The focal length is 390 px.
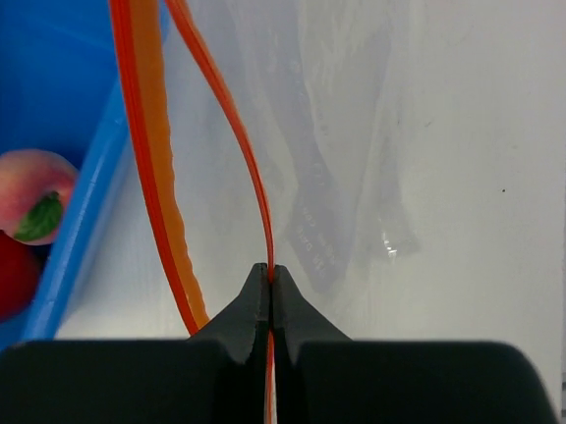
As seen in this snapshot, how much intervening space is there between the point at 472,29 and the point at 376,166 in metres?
0.15

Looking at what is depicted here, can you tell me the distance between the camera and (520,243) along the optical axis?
0.37m

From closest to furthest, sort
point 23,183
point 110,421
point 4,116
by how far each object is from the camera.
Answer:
point 110,421 < point 23,183 < point 4,116

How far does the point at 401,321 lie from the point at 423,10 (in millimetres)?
289

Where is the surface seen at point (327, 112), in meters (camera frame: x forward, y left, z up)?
(0.352, -0.040, 0.090)

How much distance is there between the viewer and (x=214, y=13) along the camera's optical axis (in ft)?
1.12

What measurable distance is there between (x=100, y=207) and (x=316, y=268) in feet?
0.65

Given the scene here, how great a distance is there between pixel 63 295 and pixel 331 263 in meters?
0.22

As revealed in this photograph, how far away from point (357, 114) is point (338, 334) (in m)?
0.30

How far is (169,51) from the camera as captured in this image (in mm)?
340

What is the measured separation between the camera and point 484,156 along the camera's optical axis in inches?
14.37

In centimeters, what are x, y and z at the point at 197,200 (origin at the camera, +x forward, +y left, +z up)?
(34.5, 7.7, 1.0)

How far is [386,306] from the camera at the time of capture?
36.2 cm

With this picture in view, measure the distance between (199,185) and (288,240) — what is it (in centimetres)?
9.5

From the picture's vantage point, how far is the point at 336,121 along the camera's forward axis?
353 mm

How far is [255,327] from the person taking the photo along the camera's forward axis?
86mm

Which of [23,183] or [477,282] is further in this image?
[477,282]

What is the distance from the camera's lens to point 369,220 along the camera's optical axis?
0.36 meters

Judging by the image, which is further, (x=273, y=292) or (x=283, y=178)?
(x=283, y=178)

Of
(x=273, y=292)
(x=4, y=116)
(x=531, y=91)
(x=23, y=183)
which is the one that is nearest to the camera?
(x=273, y=292)

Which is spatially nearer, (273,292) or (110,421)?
(110,421)

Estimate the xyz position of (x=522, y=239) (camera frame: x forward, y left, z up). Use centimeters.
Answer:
(37.0, -23.0, -2.7)

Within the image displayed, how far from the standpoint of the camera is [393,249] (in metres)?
0.36
